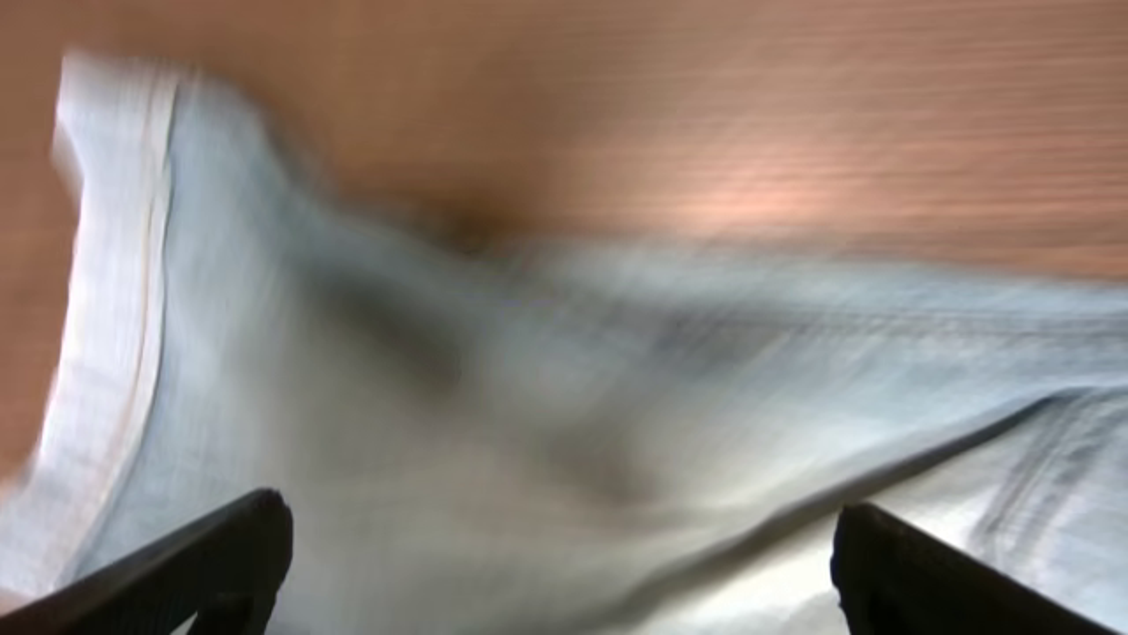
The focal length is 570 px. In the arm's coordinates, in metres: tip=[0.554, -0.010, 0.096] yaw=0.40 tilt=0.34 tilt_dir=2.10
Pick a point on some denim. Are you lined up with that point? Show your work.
Denim: at (566, 429)
Spot straight below the gripper: (576, 383)
Gap right in the picture ~ -0.003 m
Gap up in the picture ~ -0.016 m
Picture right, in the arm's axes = (cos(yaw), sin(yaw)) = (cos(0.40), sin(0.40)) = (0.921, 0.389)
Picture up, in the arm's axes = (-sin(yaw), cos(yaw)) = (-0.389, 0.921)
Move = gap right * picture right + gap up * picture up = -0.003 * (0.921, 0.389) + (-0.016) * (-0.389, 0.921) = (0.003, -0.016) m
New position = tip + move = (0.554, -0.010) + (0.003, -0.016) = (0.557, -0.026) m
Length of the move = sqrt(0.003**2 + (-0.016)**2) = 0.016 m
Lined up (within 0.02 m)? 0.016 < 0.02, so yes
